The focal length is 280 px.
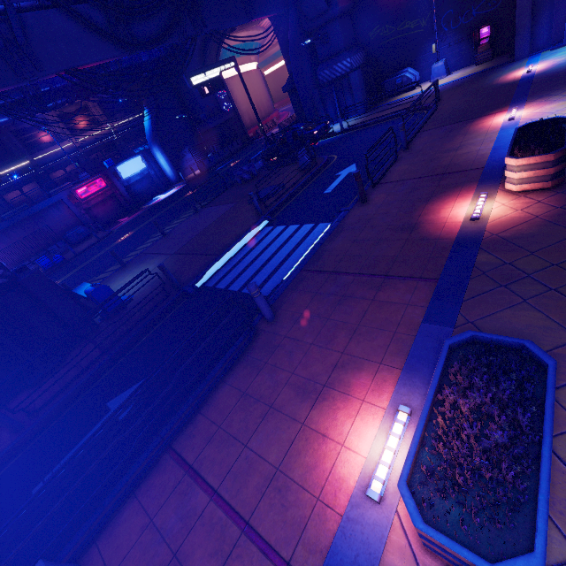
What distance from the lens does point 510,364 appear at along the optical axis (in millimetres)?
3025

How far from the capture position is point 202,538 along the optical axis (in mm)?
3729

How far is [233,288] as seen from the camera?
9016 mm

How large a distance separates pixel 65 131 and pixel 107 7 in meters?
27.0

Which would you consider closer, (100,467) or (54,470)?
(100,467)

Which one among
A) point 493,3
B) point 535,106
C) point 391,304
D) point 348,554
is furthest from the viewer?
point 493,3

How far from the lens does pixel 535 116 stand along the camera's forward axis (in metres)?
9.39

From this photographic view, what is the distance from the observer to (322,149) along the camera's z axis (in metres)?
18.7

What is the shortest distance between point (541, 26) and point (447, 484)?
73.5 feet

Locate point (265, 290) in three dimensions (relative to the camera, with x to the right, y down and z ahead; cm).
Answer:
(-50, 22, 816)

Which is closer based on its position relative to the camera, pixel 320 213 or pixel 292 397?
pixel 292 397

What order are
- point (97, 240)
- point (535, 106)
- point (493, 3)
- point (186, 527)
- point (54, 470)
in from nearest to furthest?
point (186, 527)
point (54, 470)
point (535, 106)
point (493, 3)
point (97, 240)

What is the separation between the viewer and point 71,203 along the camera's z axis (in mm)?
29047

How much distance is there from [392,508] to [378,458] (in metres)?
0.52

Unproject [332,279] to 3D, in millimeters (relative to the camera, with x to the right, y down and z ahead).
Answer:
(1209, -98, 6973)

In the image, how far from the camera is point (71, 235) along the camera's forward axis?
2816 centimetres

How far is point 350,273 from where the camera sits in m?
6.84

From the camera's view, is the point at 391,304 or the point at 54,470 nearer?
the point at 391,304

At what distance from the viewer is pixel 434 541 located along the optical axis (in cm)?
234

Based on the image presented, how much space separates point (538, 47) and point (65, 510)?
2598 centimetres

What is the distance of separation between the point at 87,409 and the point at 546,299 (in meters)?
9.91

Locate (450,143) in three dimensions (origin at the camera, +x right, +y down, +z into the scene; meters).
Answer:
(6.20, -5.16, 10.48)

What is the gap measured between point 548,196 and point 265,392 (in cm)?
724
